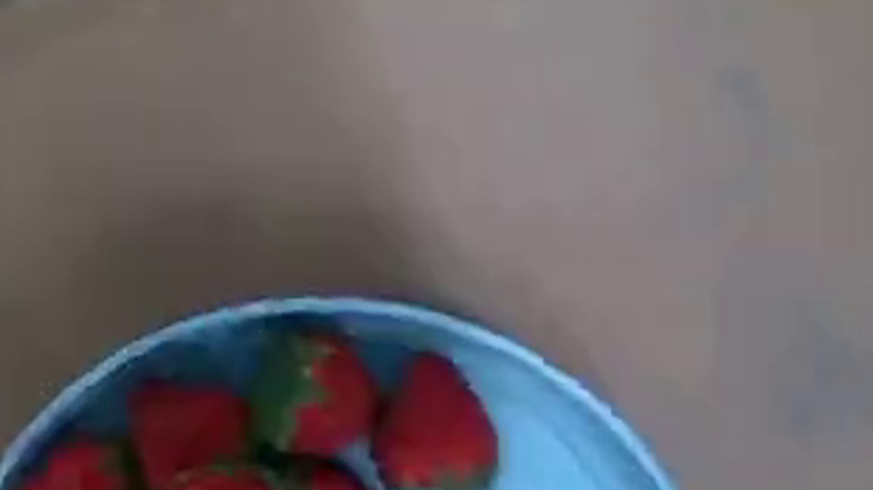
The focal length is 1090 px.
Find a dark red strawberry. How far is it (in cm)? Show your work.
Pixel: (190, 429)
Edge pixels: (133, 439), (246, 439)
Apparent size = 246 − 133 = 113 px
True size ≈ 2.8 cm
Depth = focal length × true size ÷ apparent size = 1090 × 2.8 ÷ 113 = 27.0 cm
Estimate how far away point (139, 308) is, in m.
0.289
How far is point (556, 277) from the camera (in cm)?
28.2
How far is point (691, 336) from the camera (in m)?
0.282
